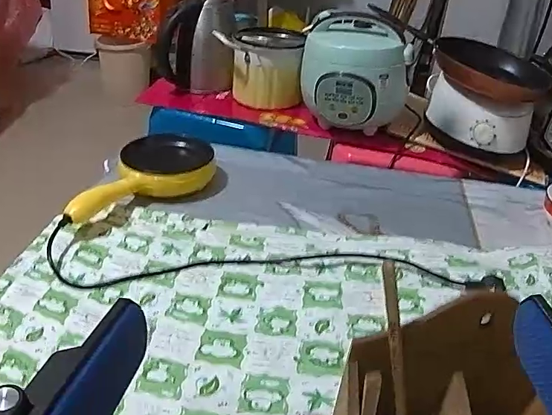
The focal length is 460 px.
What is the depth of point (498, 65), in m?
0.923
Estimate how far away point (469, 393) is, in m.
0.270
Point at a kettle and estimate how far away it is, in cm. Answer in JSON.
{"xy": [203, 68], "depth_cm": 96.9}
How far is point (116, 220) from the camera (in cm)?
56.0
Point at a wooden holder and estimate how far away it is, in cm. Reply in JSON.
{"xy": [463, 337], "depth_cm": 25.0}
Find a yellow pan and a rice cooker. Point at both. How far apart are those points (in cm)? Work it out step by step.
Yellow pan: at (158, 165), depth: about 64.6 cm
Rice cooker: at (356, 61), depth: about 82.0 cm
Gap across the image: about 35.9 cm
Depth gap = 82.0 - 64.6 = 17.4 cm
Distance = sqrt(gap across the image^2 + depth gap^2) = sqrt(35.9^2 + 17.4^2) = 39.9 cm
